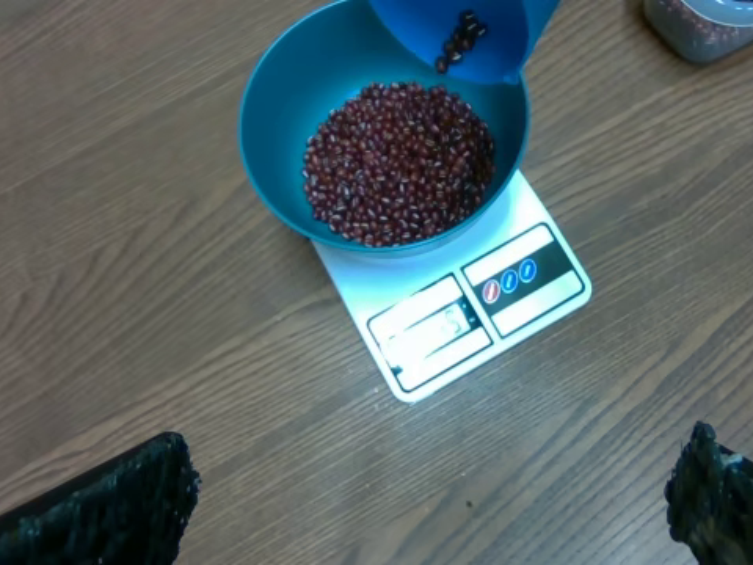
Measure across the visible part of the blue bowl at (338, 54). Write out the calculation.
Actual span ~ 16.2 cm
Edges: (251, 75), (493, 199)
Span in pixels = sqrt((493 - 251)**2 + (199 - 75)**2) = 272 px
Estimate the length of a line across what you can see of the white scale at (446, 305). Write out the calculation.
Actual span ~ 15.2 cm
Edges: (357, 328), (551, 217)
Span in pixels = sqrt((551 - 357)**2 + (328 - 217)**2) = 224 px
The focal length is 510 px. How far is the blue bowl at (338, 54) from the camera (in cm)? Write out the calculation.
Depth = focal length * actual span / span in pixels = 510 * 16.2 / 272 = 30.4 cm
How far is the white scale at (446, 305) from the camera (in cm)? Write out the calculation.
Depth = focal length * actual span / span in pixels = 510 * 15.2 / 224 = 34.6 cm
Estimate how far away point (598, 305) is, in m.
0.36
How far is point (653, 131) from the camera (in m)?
0.39
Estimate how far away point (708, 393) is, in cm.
33.7
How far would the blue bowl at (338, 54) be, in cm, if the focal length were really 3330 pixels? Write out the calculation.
Depth = focal length * actual span / span in pixels = 3330 * 16.2 / 272 = 198.3 cm
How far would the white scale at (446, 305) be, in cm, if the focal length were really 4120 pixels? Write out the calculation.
Depth = focal length * actual span / span in pixels = 4120 * 15.2 / 224 = 279.6 cm
